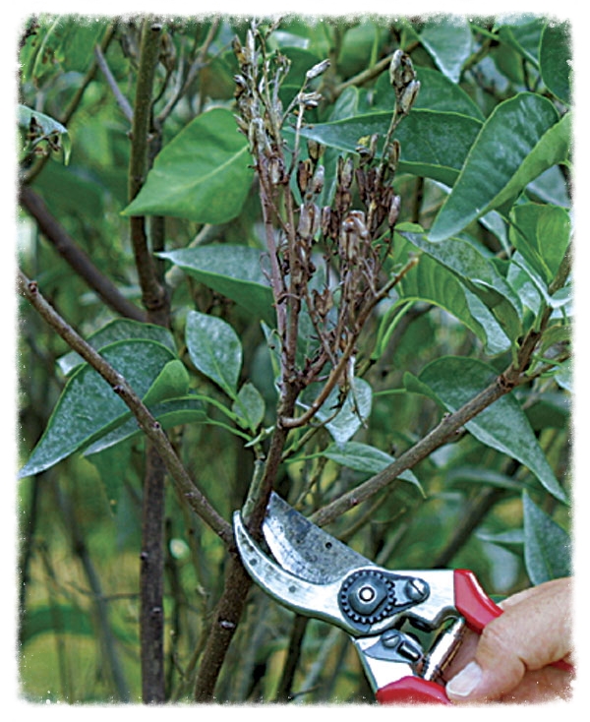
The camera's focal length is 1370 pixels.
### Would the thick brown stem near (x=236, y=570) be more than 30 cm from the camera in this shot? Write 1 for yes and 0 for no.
1

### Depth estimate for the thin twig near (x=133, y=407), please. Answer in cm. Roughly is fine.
56 cm.

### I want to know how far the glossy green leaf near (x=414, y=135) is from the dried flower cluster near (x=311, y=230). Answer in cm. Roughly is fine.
10 cm.

